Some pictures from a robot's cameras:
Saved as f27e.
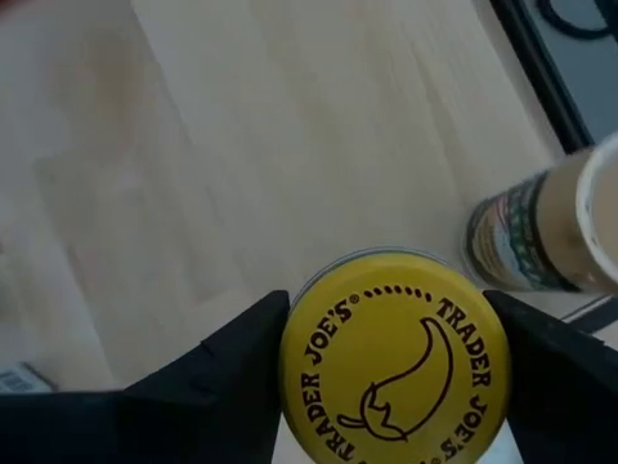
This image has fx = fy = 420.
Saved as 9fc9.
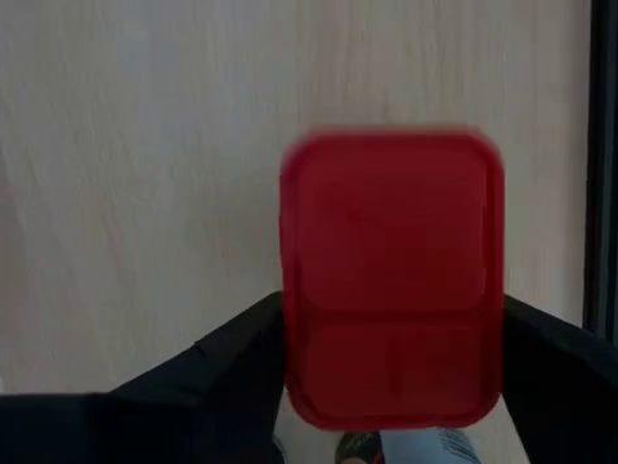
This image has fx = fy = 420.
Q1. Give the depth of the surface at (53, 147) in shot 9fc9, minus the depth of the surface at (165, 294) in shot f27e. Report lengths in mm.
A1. -63 mm

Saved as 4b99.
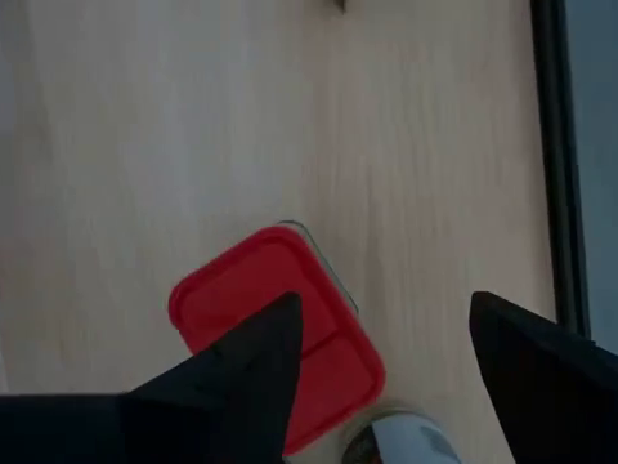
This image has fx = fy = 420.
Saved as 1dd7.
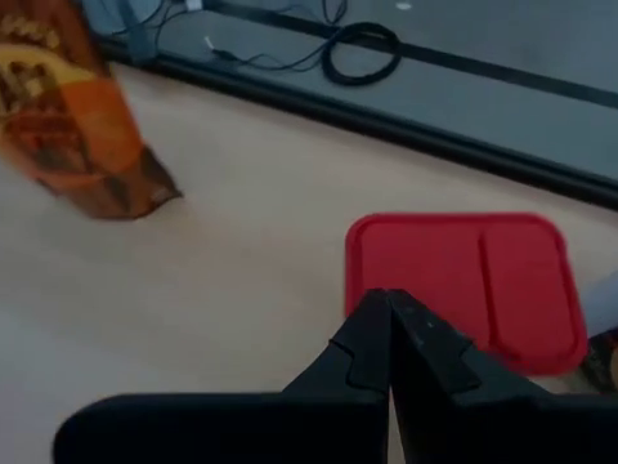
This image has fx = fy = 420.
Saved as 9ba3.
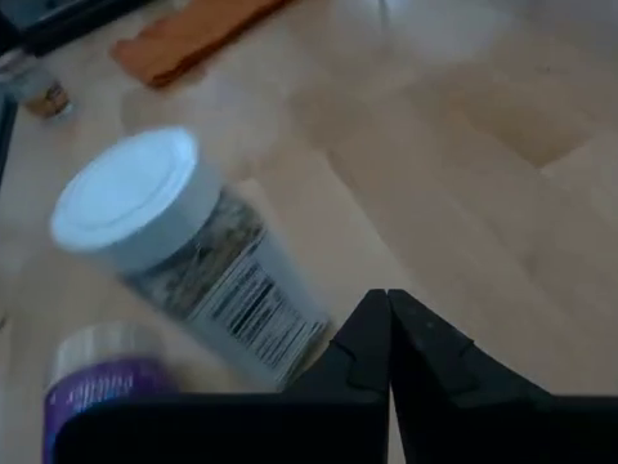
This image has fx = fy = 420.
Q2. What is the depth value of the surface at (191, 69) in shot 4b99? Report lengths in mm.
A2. roughly 349 mm

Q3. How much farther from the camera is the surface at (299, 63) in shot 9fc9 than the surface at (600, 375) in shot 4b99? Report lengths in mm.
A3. 240 mm

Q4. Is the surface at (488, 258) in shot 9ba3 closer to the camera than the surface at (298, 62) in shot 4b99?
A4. yes

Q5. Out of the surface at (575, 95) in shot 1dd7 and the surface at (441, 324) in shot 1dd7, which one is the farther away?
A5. the surface at (575, 95) in shot 1dd7

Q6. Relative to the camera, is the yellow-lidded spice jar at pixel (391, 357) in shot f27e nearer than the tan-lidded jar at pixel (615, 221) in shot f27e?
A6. yes

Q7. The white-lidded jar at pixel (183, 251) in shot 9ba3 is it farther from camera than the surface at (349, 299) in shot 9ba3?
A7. no

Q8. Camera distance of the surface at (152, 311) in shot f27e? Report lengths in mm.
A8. roughly 374 mm

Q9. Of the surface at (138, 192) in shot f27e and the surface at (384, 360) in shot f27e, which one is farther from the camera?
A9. the surface at (138, 192) in shot f27e

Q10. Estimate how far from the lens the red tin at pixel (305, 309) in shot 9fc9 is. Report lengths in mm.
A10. roughly 88 mm

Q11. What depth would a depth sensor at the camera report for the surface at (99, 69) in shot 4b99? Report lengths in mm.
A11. roughly 349 mm

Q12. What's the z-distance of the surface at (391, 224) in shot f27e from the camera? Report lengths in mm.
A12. roughly 242 mm

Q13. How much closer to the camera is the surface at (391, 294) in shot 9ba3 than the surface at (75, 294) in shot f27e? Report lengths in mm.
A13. 275 mm

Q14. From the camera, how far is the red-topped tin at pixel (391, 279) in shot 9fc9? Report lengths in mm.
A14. roughly 85 mm

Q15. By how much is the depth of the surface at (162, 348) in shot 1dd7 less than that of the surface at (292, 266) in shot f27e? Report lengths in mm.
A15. 38 mm

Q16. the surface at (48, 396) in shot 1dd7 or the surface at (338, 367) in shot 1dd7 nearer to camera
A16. the surface at (338, 367) in shot 1dd7

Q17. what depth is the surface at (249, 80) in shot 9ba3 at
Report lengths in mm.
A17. roughly 361 mm

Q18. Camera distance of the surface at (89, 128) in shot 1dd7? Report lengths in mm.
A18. roughly 178 mm

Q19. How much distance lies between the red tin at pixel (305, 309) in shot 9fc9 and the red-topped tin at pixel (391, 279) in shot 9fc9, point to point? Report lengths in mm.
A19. roughly 19 mm

